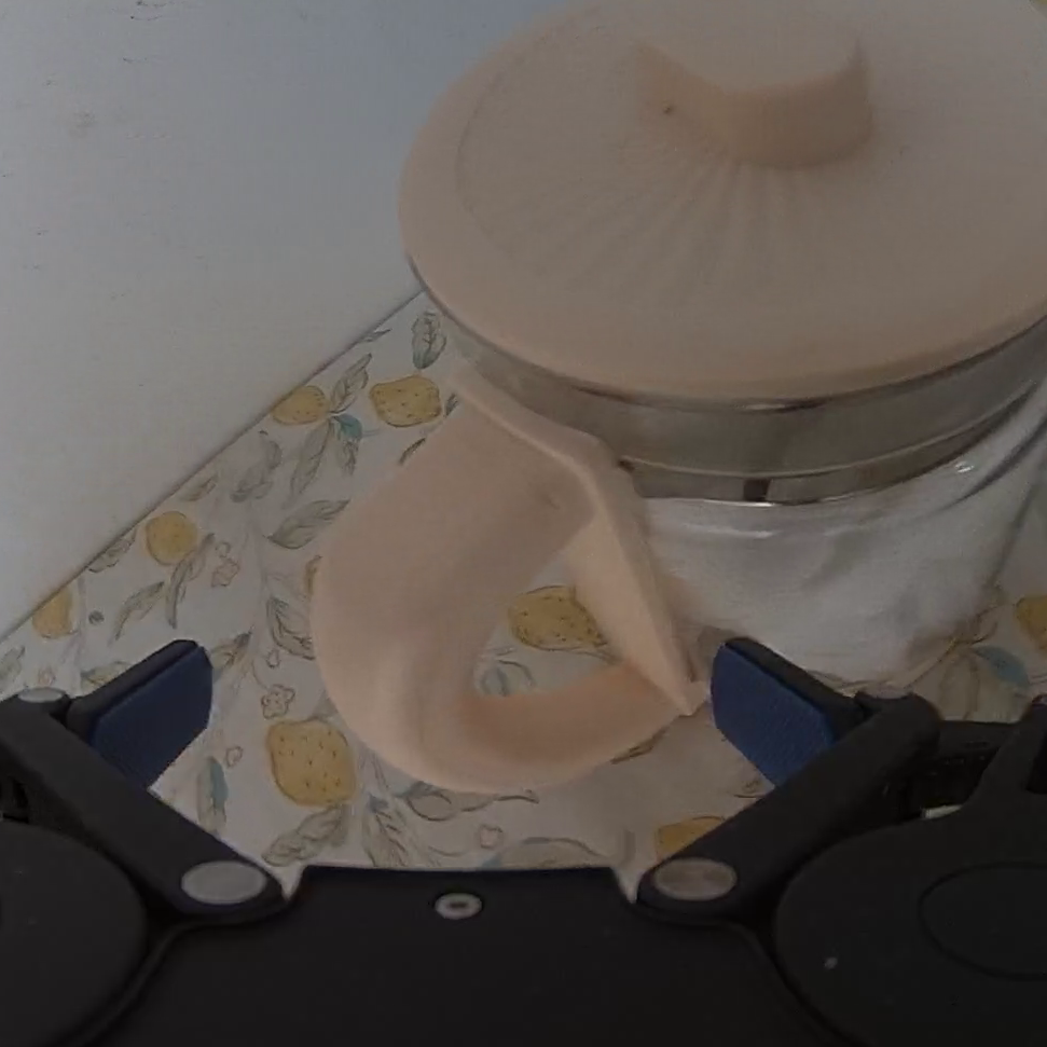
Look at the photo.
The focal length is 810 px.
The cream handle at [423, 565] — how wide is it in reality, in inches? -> 2.6 inches
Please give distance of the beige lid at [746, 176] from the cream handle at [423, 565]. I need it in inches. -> 3.5 inches
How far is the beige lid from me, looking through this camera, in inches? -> 4.9 inches
